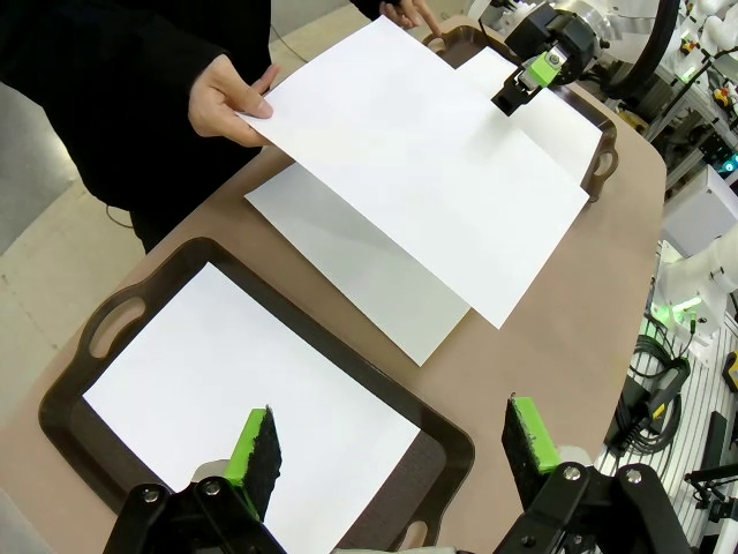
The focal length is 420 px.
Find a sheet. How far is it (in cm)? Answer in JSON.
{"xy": [416, 311], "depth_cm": 48.2}
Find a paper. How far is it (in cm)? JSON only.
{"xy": [213, 358], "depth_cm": 40.6}
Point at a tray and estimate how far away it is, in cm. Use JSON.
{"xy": [416, 493], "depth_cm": 39.5}
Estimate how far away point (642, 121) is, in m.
1.881
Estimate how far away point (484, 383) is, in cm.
46.4
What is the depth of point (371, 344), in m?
0.454
